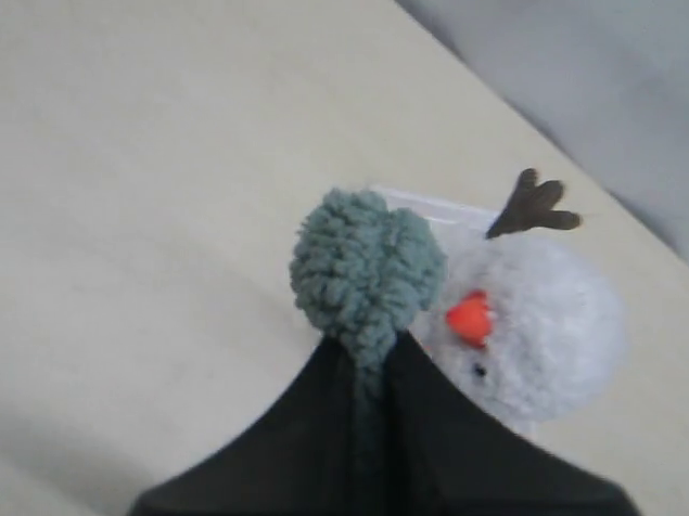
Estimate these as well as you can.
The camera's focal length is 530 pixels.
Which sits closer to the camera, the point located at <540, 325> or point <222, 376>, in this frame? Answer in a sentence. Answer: Looking at the point located at <540, 325> and point <222, 376>, what sits nearer the lens is the point located at <540, 325>.
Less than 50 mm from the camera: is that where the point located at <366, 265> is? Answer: no
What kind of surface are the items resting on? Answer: They are on a plain, pale cream or beige surface.
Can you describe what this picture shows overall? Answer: A dark gripper at the bottom of the view is at a fuzzy blue-green object. Beside it is a fluffy white plush item with a red spot and a brown antler-shaped piece. The picture is rather blurry.
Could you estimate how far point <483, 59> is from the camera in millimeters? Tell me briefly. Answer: The picture puts point <483, 59> at a depth of 561 mm.
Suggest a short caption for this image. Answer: Gripper near fuzzy plush items
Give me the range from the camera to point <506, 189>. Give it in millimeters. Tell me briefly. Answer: Measured from the camera, point <506, 189> is 550 mm away.
